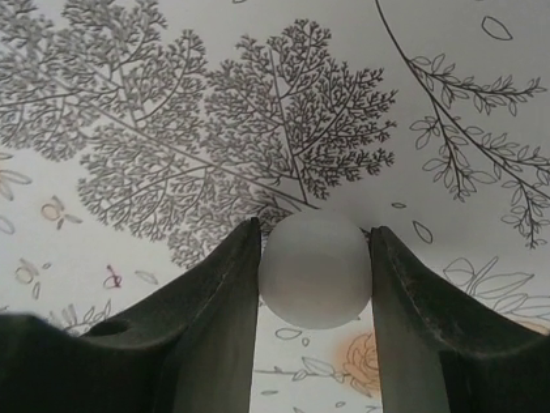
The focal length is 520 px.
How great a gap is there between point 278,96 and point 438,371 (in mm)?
91

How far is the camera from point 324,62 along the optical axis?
0.13 m

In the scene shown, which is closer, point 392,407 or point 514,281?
point 392,407

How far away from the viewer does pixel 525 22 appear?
11.6 centimetres

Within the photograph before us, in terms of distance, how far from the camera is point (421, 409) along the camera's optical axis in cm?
7.3

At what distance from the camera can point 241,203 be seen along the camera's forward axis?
153mm

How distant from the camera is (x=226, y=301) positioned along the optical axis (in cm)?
9.4

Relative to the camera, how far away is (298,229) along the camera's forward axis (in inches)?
5.46

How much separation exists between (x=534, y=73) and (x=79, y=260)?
146mm

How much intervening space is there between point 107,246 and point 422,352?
121mm

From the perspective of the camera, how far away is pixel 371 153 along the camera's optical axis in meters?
0.14

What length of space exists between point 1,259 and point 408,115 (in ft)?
0.45

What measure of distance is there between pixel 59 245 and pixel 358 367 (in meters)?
0.10

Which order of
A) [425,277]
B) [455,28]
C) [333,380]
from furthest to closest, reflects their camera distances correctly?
[333,380] → [455,28] → [425,277]

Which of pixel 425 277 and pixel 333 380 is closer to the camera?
pixel 425 277

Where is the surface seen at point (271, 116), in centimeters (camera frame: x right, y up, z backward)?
(-0.1, 2.4, -13.9)

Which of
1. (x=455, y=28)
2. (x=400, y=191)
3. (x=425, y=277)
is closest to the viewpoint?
(x=425, y=277)

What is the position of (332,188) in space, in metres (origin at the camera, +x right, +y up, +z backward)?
(0.016, 0.005, -0.145)

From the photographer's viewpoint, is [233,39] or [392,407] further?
[233,39]

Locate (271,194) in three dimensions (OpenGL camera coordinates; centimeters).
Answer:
(-0.1, 0.4, -15.0)

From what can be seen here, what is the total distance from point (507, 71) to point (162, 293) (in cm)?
9.6

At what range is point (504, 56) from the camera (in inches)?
4.75

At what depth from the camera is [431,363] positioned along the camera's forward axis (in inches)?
2.57
